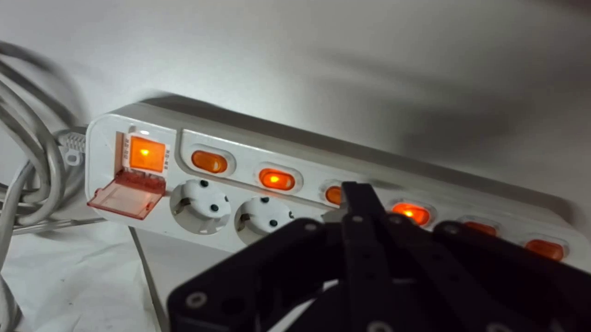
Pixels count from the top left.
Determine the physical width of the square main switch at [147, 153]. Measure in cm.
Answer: The square main switch at [147, 153]: about 2.2 cm.
